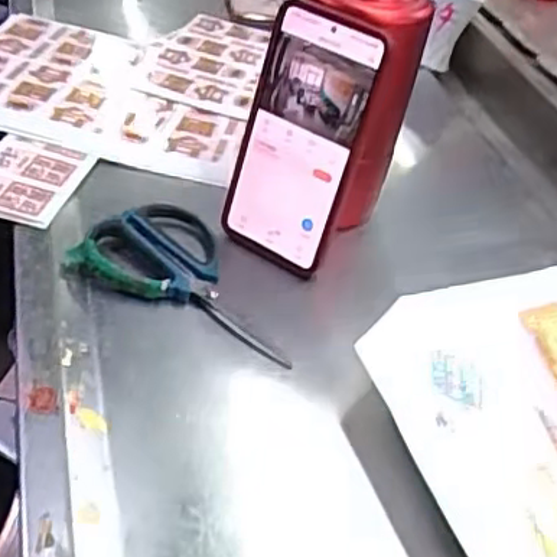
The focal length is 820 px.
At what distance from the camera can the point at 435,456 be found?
0.43 meters

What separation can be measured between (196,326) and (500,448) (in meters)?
0.19

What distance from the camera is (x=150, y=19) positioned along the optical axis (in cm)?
156.5

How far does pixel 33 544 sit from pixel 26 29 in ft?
1.79

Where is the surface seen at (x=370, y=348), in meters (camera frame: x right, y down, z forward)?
(0.052, 0.039, 0.462)

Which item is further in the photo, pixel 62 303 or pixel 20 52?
pixel 20 52

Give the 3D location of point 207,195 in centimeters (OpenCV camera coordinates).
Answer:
(-5.5, -6.4, 63.2)

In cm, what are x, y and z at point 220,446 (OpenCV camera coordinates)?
(-3.1, 9.0, 44.1)

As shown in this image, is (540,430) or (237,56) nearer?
(540,430)

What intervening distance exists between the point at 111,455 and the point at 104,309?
111 millimetres

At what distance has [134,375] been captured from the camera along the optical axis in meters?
0.48

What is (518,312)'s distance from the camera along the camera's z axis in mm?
513

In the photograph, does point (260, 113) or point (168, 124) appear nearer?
point (260, 113)

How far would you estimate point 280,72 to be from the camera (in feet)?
1.74

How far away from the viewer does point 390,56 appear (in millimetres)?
500

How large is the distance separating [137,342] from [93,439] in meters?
0.08

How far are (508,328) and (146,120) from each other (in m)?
0.36

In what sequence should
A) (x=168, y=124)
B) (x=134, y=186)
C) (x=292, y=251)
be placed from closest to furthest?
(x=292, y=251) → (x=134, y=186) → (x=168, y=124)

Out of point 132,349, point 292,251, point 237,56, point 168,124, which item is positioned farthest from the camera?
point 237,56

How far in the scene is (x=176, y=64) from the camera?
0.79 metres

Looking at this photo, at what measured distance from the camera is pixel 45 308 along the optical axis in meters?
0.50

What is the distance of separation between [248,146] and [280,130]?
3.2 centimetres

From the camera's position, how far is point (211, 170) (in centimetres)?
65.8
